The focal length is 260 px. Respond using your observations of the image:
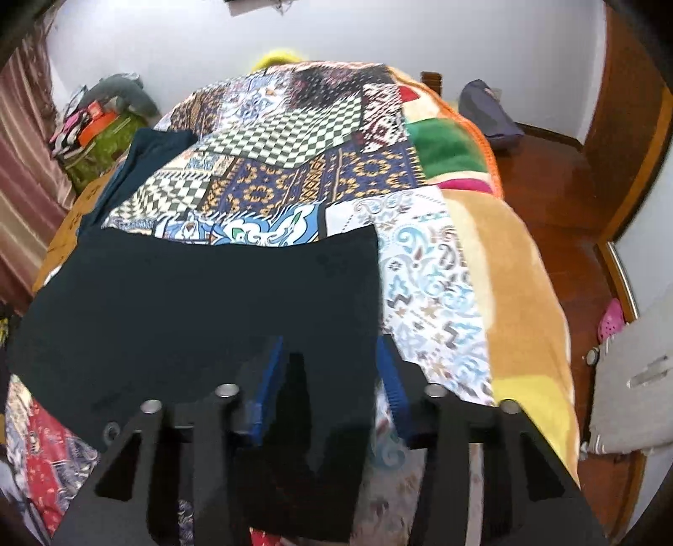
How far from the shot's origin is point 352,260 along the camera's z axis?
0.582 feet

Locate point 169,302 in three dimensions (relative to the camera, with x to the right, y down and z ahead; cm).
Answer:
(-12.5, 1.9, 17.7)

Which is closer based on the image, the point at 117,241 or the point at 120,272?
the point at 120,272

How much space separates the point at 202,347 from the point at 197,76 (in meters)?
1.69

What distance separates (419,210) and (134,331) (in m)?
0.23

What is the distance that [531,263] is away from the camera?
15.8cm

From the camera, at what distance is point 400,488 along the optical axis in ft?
0.28

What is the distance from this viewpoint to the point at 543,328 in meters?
0.13

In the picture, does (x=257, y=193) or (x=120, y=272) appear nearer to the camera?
(x=120, y=272)

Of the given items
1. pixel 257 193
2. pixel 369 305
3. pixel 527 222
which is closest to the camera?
pixel 369 305

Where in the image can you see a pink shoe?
(610,319)

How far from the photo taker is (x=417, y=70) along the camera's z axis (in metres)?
1.04

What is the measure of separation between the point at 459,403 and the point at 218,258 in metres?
0.20

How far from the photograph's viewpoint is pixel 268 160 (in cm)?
36.9

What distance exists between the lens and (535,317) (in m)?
0.13

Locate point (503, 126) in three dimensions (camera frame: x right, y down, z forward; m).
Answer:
(0.873, -0.762, 0.914)

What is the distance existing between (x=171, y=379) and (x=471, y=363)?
0.592 ft

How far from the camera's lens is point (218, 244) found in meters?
0.25

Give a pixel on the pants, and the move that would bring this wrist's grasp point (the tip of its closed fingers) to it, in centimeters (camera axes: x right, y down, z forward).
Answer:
(210,303), offset (-8.8, -1.8, 4.9)
